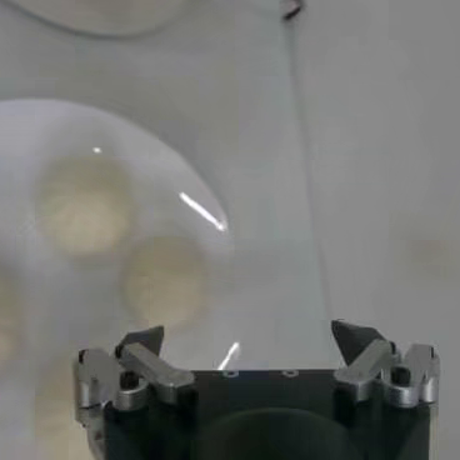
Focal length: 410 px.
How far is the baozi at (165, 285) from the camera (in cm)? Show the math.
Real size: about 8.0 cm
Edge pixels: (165, 238), (165, 324)
Size in pixels = 324 - 238 = 86 px
Depth = focal length * real size / size in pixels = 410 * 8.0 / 86 = 38.1 cm
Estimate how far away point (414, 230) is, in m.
0.45
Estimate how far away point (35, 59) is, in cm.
35.6
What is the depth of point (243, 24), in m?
0.52
